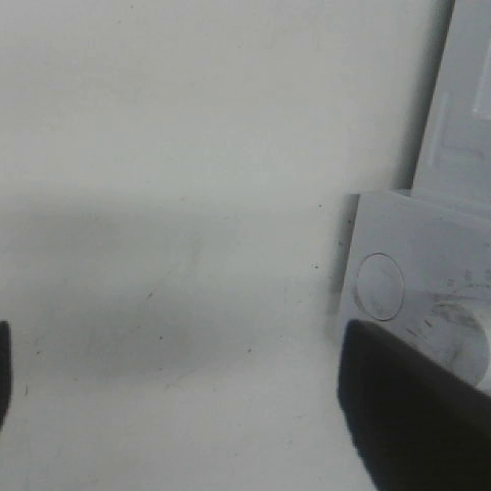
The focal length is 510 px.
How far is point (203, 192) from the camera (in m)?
0.280
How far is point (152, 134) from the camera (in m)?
0.263
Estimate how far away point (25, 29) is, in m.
0.231
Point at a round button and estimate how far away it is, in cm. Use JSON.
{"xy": [378, 281], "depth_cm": 27.5}
